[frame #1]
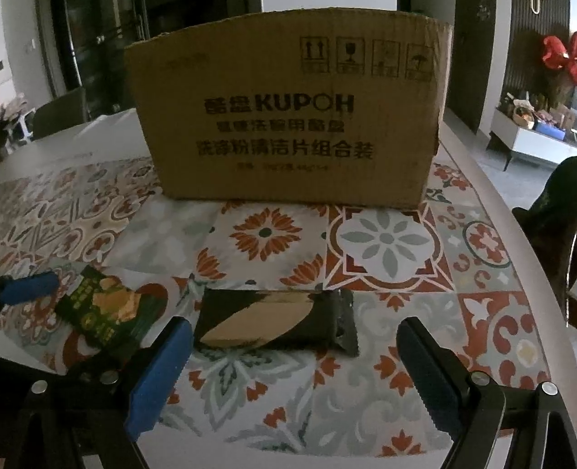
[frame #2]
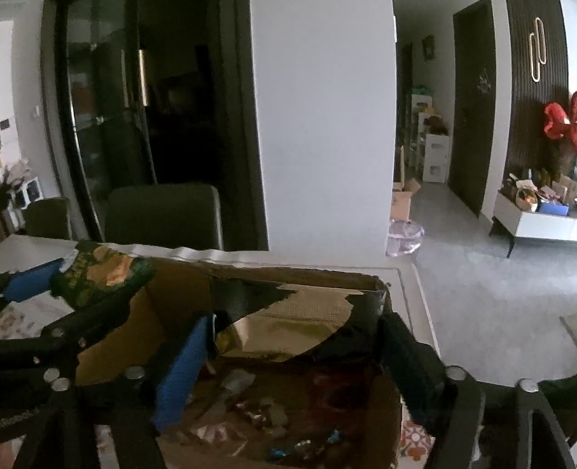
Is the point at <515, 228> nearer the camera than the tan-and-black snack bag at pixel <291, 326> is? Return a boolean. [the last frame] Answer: false
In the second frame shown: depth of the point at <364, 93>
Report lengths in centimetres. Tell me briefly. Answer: 101.5 centimetres from the camera.
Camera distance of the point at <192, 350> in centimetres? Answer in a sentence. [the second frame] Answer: I'd estimate 8.9 centimetres.
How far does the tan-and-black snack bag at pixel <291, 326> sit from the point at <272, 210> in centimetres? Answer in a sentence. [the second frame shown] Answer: My estimate is 124.3 centimetres.
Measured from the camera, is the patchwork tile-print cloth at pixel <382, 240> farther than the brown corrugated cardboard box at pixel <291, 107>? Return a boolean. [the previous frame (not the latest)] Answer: true
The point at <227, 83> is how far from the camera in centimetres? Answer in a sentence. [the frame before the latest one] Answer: It's roughly 16.3 centimetres from the lens.
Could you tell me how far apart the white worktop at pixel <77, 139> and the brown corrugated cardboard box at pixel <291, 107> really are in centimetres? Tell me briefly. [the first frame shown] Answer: Somewhere around 61.5 centimetres.
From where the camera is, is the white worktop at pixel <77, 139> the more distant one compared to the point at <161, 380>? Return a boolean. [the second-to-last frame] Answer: true
